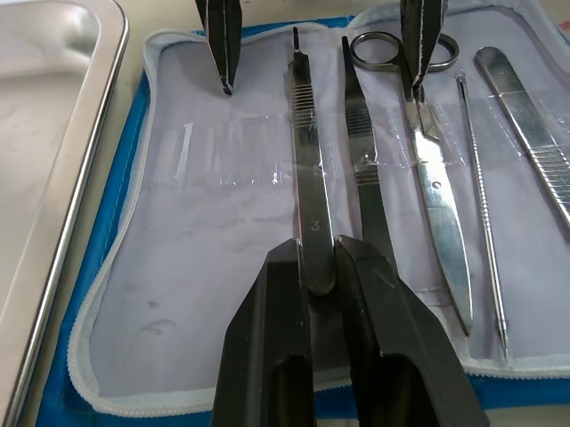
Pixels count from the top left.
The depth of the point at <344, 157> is 12.4 cm.
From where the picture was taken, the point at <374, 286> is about 7.0 cm away.
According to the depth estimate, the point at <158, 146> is 13.8 cm from the camera.
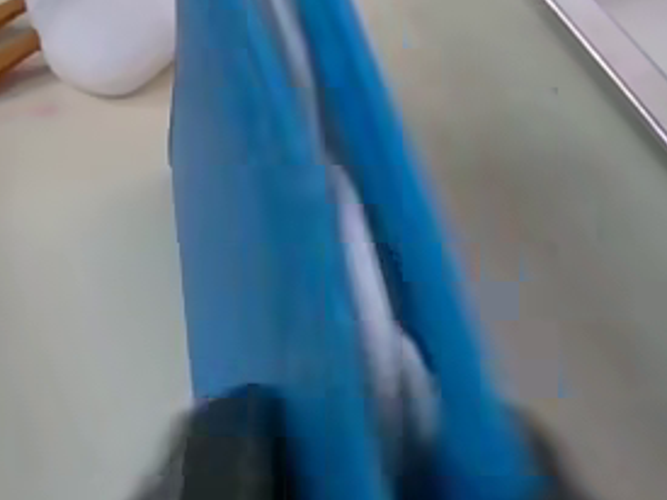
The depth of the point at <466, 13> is 29.7 cm.
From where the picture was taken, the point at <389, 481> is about 7.1 cm away.
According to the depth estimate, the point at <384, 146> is 9.4 cm from the camera.
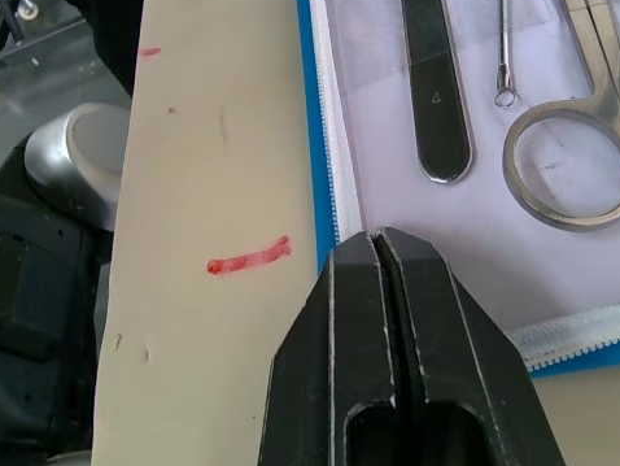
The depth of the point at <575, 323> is 8.5 cm.
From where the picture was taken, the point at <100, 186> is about 33.2 cm away.
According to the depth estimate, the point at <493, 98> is 11.0 cm from the camera.
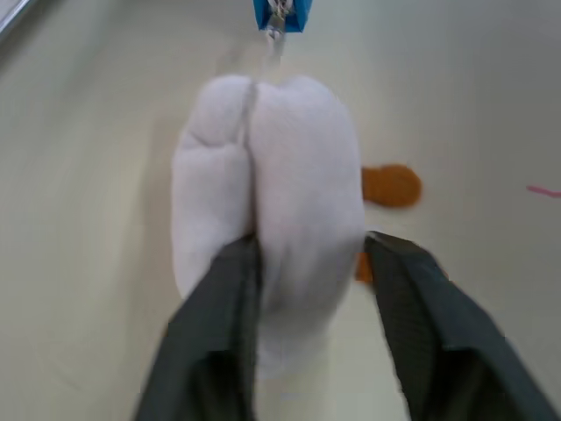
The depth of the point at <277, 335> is 9.7 cm.
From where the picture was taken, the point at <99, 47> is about 15.8 cm away.
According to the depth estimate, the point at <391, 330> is 8.0 cm from the camera.
